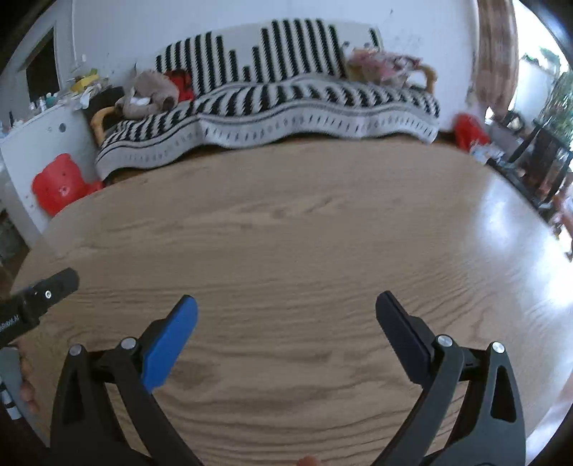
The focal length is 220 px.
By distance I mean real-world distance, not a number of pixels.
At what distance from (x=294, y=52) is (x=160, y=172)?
3.674ft

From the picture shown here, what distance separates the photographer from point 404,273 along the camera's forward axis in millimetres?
179

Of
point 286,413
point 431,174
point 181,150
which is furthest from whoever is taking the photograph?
point 181,150

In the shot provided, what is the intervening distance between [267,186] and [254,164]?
0.079 meters

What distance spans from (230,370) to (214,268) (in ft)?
0.327

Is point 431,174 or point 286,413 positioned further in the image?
point 431,174

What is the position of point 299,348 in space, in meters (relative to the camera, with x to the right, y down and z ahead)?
(0.008, 0.082, 0.144)

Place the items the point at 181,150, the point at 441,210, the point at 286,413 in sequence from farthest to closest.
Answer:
the point at 181,150
the point at 441,210
the point at 286,413

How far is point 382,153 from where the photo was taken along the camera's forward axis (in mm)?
351

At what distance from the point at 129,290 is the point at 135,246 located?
71 millimetres

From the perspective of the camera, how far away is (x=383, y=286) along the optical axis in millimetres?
173

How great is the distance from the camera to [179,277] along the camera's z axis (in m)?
0.197

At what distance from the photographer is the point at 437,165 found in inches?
12.69

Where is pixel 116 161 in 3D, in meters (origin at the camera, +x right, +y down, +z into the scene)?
(-0.774, -0.336, 0.731)

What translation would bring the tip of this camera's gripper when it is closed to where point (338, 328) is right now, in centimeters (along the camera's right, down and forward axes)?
(3.8, 3.3, 2.3)

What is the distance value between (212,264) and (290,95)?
75.2 centimetres

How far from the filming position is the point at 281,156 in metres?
0.357

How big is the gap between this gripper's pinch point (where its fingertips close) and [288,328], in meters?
0.044

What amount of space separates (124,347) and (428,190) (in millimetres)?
355

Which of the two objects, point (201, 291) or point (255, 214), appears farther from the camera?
point (255, 214)

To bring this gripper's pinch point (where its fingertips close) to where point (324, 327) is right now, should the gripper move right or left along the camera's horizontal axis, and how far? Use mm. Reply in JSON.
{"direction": "right", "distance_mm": 26}

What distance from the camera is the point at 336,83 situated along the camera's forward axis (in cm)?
77.0

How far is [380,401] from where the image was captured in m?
0.107

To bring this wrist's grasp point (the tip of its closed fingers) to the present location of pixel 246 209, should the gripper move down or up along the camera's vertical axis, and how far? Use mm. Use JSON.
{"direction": "up", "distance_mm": 68}

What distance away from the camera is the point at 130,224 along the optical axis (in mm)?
268

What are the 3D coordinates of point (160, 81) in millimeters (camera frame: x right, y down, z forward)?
(-670, -813, 803)

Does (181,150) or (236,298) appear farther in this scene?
(181,150)
